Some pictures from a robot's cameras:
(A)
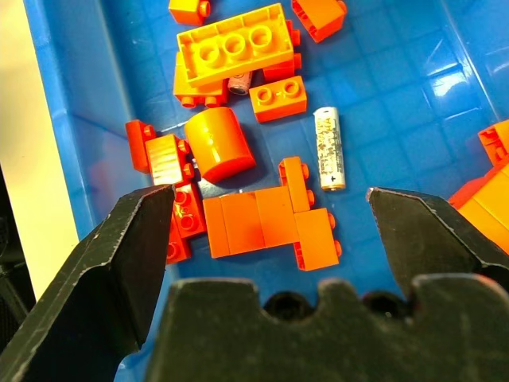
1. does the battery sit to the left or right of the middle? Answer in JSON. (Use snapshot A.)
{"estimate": "right"}
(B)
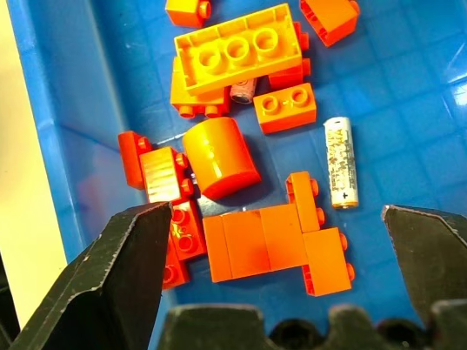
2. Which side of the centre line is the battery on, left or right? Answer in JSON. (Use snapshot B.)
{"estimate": "right"}
